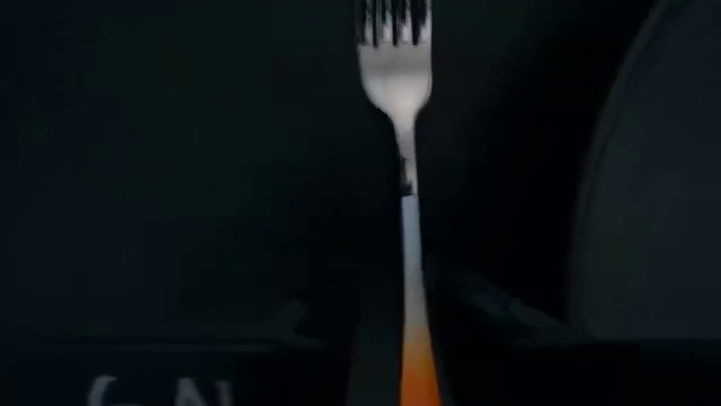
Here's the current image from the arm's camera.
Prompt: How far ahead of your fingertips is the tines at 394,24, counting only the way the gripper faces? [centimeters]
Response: 1.9

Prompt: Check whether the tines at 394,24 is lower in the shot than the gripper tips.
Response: Nope

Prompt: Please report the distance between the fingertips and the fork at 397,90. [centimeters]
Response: 5.3

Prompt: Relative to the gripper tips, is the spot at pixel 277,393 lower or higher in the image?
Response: Lower

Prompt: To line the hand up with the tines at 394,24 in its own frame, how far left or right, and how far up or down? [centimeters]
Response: left: 0.1, up: 6.9

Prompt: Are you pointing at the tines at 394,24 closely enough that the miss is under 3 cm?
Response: Nope

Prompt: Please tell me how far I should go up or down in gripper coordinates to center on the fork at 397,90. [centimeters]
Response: up: 5.1

